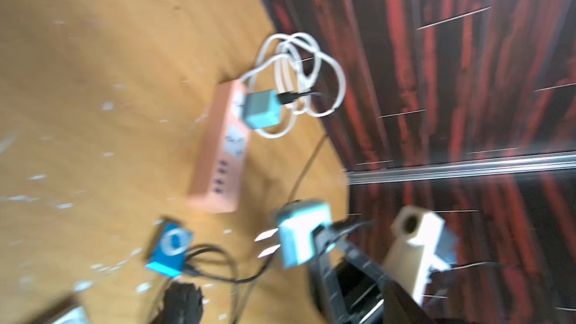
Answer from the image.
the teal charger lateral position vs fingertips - Right by 1.2 centimeters.
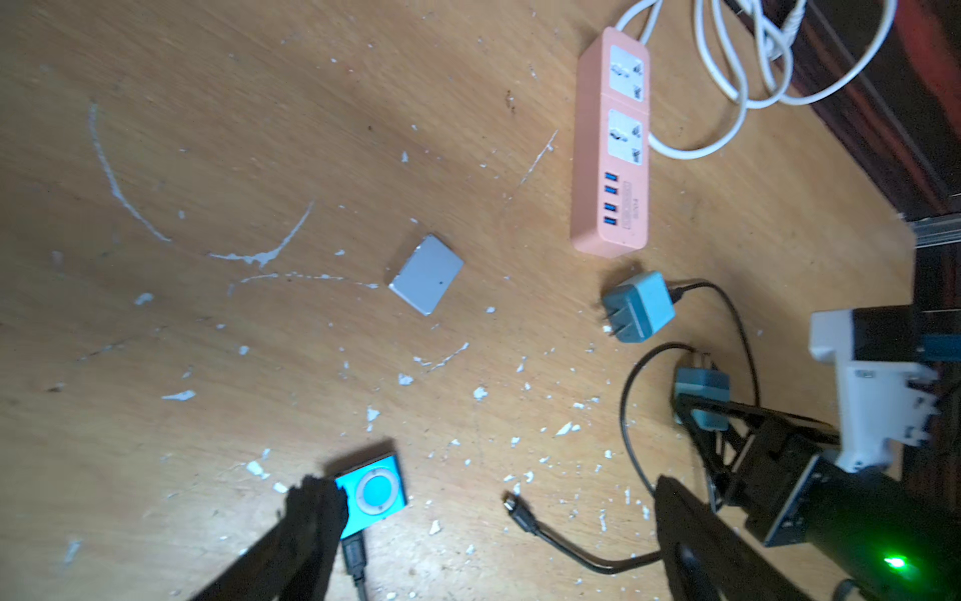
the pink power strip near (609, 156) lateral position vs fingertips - Right by 8.5 centimeters.
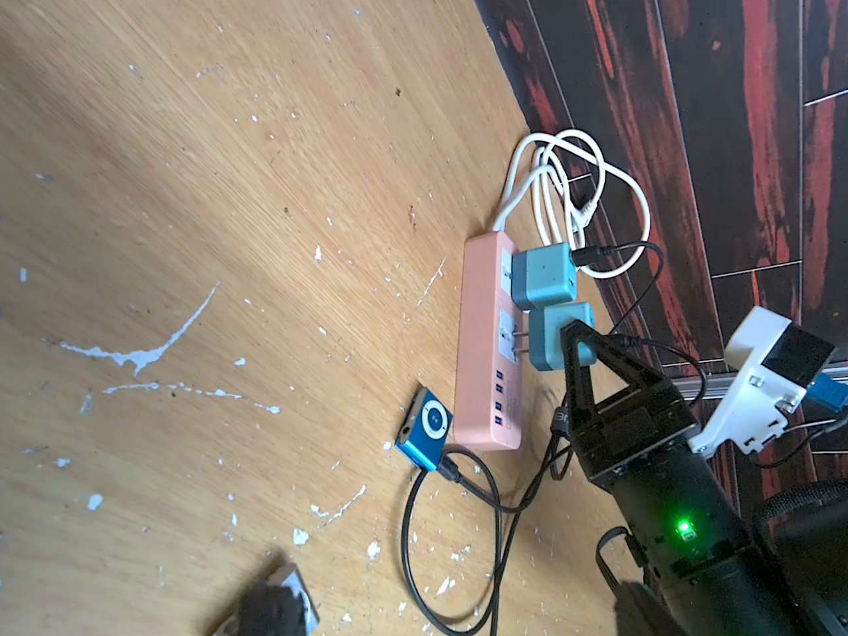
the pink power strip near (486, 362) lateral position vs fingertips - Right by 2.6 centimeters.
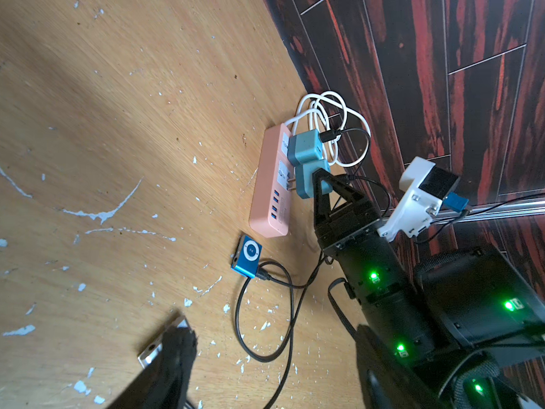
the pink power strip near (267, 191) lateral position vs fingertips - Left by 0.3 centimeters.
